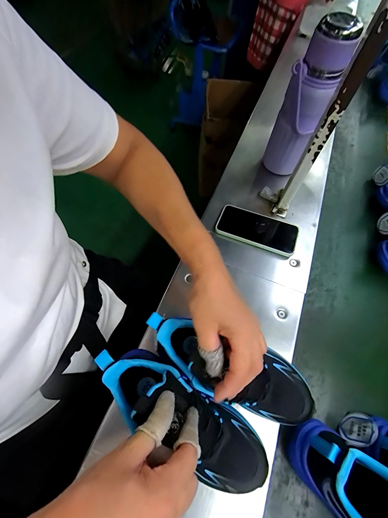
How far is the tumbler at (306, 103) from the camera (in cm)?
44.4
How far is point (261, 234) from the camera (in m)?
0.464
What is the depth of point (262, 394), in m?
0.266
